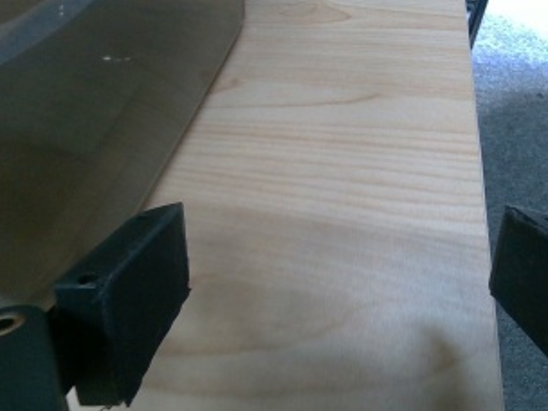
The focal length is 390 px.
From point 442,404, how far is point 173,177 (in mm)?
117

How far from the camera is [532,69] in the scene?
3.554ft

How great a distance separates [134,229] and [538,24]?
154.0 cm

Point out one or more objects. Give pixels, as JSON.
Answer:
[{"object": "box wall", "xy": [54, 128]}]

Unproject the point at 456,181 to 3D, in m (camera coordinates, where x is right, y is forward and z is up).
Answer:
(0.068, 0.142, 0.009)

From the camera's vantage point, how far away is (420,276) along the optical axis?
0.12 m

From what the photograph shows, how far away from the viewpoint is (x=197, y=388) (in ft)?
0.36

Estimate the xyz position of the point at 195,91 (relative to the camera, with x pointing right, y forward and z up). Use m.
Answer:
(-0.035, 0.181, 0.052)

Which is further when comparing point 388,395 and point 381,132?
point 381,132

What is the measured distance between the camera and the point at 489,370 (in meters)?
0.10

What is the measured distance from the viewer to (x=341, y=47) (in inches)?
7.59

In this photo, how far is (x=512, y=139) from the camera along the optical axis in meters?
0.94

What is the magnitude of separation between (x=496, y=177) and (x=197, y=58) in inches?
34.88

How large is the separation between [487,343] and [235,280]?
0.256 ft

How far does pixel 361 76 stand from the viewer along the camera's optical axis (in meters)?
0.18

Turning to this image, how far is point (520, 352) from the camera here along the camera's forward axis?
67.2 centimetres

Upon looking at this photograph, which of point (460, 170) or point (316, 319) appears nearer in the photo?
point (316, 319)

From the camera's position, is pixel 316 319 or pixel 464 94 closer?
pixel 316 319
